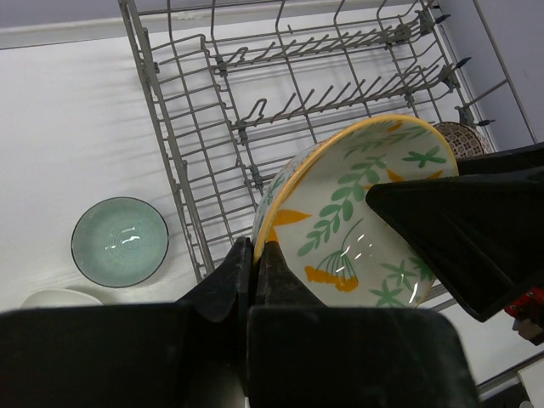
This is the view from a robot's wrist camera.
If this photo were mirrored left to right, would the teal bowl at (120, 238) end up on the right half? Yes.
Tapping the teal bowl at (120, 238) on its right edge sends it which way, toward the centre or away from the centre of the image? Away from the centre.
